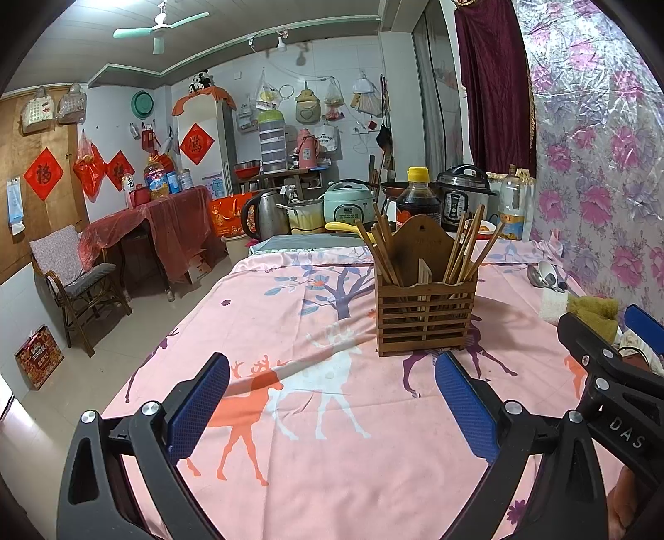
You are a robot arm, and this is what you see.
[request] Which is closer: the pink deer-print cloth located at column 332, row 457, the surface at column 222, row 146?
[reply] pink deer-print cloth located at column 332, row 457
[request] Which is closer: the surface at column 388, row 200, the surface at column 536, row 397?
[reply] surface at column 536, row 397
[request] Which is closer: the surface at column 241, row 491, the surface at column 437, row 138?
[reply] surface at column 241, row 491
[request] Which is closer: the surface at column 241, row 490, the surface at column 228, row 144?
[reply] surface at column 241, row 490
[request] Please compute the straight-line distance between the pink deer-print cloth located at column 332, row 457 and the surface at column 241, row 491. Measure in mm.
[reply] 111
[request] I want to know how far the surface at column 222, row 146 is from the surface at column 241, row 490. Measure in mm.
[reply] 2629
